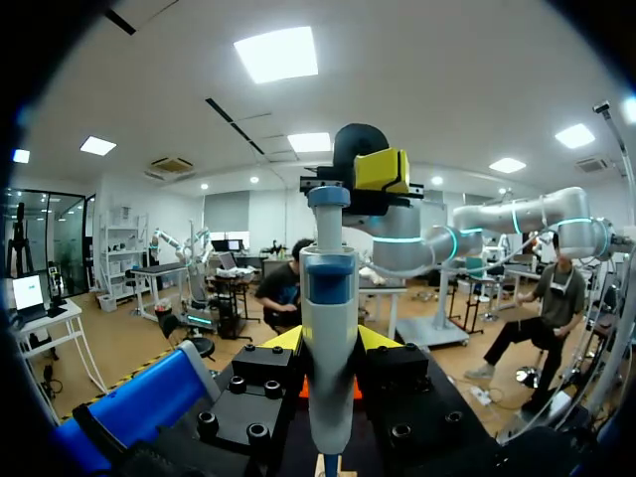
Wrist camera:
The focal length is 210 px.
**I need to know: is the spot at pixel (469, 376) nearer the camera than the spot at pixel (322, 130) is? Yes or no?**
yes

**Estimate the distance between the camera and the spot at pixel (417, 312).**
The spot at pixel (417, 312) has a depth from the camera of 10.1 ft.

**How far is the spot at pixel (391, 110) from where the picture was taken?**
The spot at pixel (391, 110) appears at a camera distance of 6.5 ft.

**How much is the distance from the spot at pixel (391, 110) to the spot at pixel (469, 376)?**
Between the spot at pixel (391, 110) and the spot at pixel (469, 376), the distance is 9.3 ft.

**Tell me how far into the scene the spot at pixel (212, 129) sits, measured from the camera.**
Relative to the camera, the spot at pixel (212, 129) sits at a depth of 7.0 ft.

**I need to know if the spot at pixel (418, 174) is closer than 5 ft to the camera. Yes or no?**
no

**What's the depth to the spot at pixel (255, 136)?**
The camera depth at the spot at pixel (255, 136) is 8.5 ft.

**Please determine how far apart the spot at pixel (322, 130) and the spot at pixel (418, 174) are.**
Going straight from the spot at pixel (322, 130) to the spot at pixel (418, 174) covers 8.2 ft.

